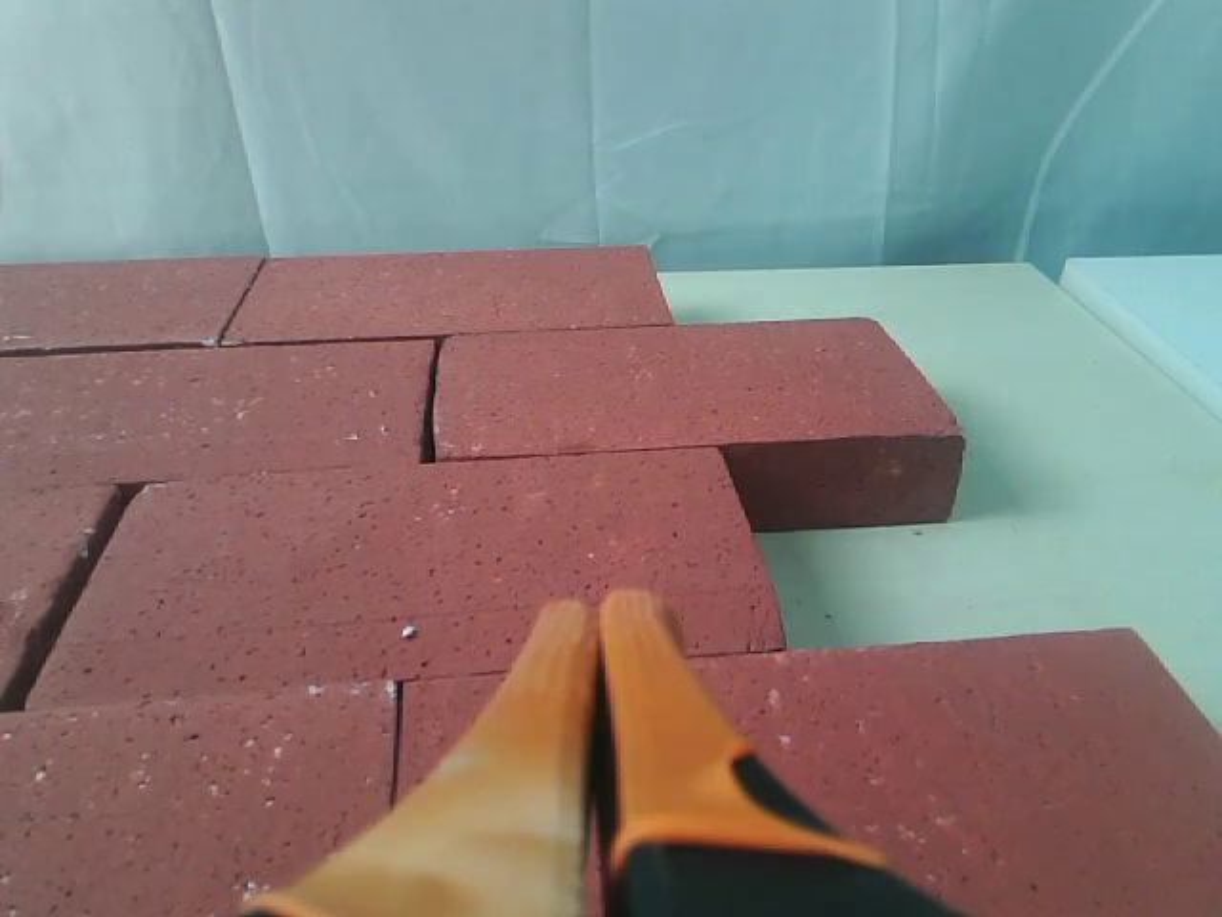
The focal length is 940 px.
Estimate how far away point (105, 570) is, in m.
0.34
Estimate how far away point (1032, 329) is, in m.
0.61
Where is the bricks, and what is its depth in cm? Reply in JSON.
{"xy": [421, 545], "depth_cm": 35.0}
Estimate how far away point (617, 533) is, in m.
0.36
